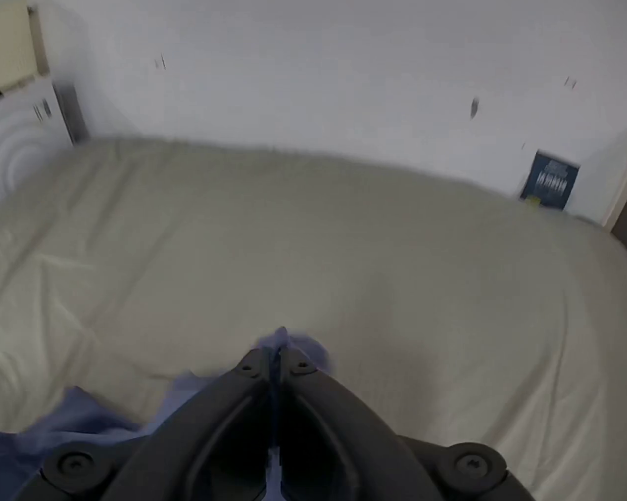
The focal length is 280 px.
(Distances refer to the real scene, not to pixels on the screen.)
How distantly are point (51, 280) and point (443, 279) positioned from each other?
27.15 inches

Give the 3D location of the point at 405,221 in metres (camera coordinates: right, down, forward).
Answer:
(0.181, -0.055, 0.532)

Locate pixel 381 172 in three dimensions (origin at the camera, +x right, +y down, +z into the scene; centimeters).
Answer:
(17.6, -19.5, 68.4)

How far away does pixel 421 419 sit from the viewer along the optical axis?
0.897 feet

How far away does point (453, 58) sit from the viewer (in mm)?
534

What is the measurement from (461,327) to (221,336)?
0.33m

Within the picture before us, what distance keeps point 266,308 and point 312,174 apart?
1.264ft

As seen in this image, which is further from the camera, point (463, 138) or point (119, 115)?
point (119, 115)

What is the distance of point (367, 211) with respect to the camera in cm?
54.9

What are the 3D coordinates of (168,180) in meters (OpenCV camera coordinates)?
(-0.359, -0.174, 0.618)

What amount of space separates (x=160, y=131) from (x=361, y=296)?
977 millimetres

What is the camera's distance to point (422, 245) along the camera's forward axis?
19.04 inches

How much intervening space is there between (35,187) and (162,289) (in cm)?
76.0

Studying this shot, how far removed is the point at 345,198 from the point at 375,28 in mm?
440

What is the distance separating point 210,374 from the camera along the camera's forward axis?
301 millimetres

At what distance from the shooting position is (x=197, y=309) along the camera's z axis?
1.195ft

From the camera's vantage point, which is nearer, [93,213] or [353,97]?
[93,213]

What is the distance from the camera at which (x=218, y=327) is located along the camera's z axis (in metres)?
0.35

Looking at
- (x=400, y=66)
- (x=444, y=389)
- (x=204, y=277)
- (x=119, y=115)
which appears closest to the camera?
(x=444, y=389)

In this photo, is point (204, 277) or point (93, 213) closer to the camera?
point (204, 277)

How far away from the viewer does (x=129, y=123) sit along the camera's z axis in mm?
914

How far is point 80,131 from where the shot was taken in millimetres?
1003

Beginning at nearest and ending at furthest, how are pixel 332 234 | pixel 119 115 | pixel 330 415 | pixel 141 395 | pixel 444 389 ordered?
pixel 330 415 < pixel 141 395 < pixel 444 389 < pixel 332 234 < pixel 119 115
